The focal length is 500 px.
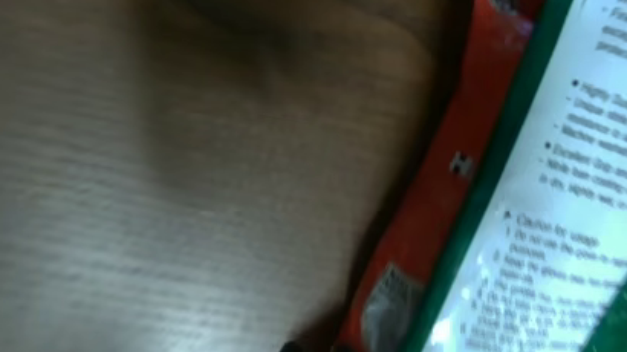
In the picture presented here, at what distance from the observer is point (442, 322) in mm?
127

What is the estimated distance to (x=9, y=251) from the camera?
0.14m

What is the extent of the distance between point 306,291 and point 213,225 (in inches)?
1.55

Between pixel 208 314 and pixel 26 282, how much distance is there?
55 millimetres

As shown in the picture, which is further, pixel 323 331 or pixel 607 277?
pixel 323 331

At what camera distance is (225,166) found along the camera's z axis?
15.1cm

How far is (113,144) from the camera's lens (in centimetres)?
14.3

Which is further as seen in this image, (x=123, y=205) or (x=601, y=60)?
(x=123, y=205)

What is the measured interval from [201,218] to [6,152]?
0.185ft

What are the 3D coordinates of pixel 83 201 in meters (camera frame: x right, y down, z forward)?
(-0.067, 0.007, 0.145)

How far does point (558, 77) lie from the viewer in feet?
0.37

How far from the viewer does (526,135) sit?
11.6cm

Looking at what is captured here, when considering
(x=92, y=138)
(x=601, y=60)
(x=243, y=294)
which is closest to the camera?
(x=601, y=60)

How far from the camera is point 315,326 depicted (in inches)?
6.76

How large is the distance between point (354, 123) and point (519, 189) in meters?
0.06

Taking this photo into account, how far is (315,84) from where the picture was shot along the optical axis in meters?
0.15

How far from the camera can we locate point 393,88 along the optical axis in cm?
15.7

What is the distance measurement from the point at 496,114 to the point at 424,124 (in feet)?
0.13

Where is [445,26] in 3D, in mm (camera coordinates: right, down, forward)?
(41, -46, 155)

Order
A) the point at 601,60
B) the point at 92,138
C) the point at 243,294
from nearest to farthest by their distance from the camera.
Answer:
the point at 601,60 → the point at 92,138 → the point at 243,294

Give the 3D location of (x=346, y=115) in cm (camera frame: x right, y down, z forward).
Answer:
(1.0, -1.9, 15.5)

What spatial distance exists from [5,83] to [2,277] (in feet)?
0.19
